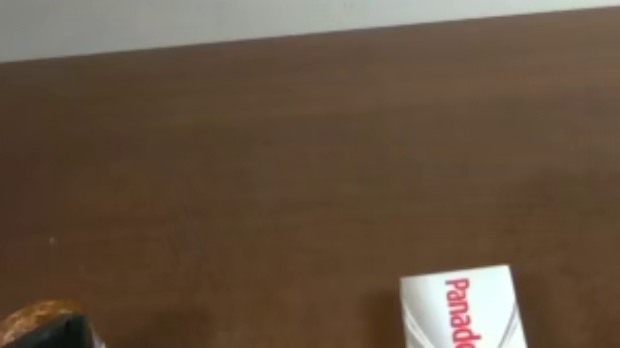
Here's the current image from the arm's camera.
the surface at (575, 299)–the surface at (347, 33) distance ... 359 millimeters
deeper of the surface at (171, 340) and the surface at (472, 332) ... the surface at (171, 340)
depth of the surface at (270, 200) ... 416 millimeters
